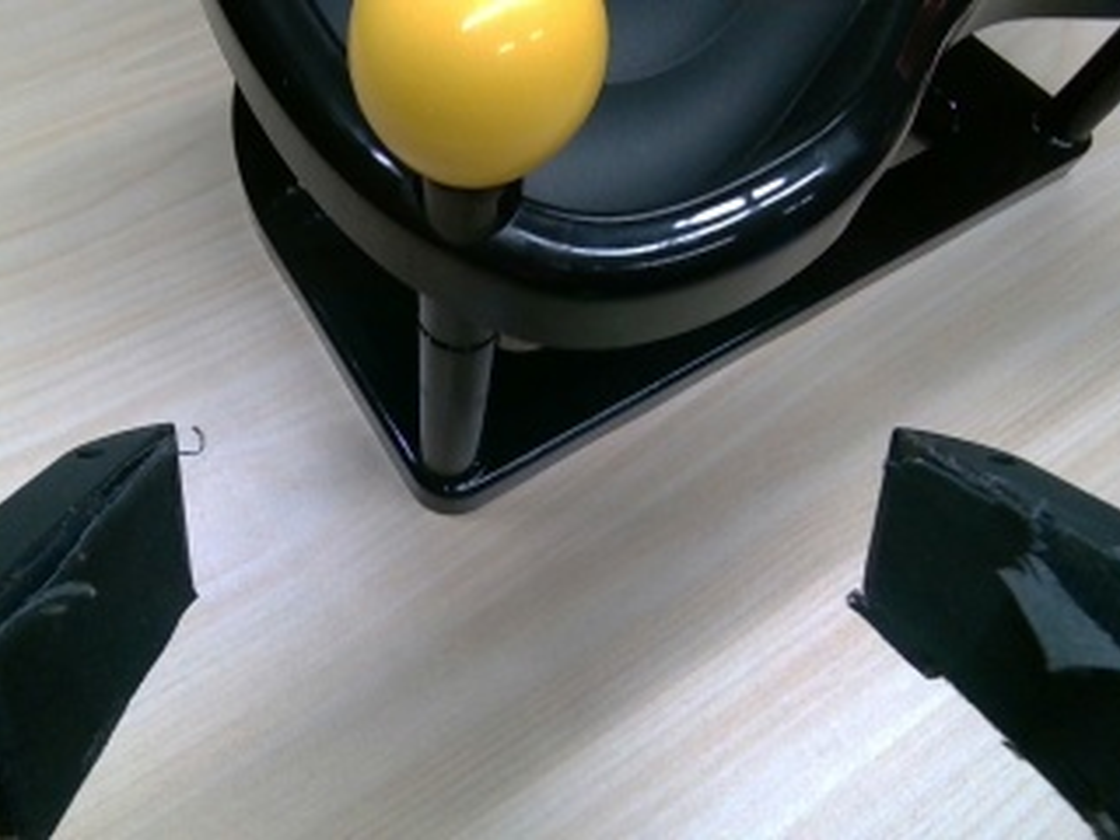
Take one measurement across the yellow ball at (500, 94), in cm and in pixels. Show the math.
Actual size ~ 2.9 cm
Edge pixels: (358, 94), (596, 94)
Size in the image = 596 - 358 = 238 px
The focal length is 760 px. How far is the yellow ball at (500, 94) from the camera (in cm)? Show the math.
Distance = focal length * actual size / size in the image = 760 * 2.9 / 238 = 9.3 cm
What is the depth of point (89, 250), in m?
0.243
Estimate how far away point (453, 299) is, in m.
0.126
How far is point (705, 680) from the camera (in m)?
0.191
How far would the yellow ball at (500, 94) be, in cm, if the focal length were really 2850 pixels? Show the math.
Distance = focal length * actual size / size in the image = 2850 * 2.9 / 238 = 34.7 cm
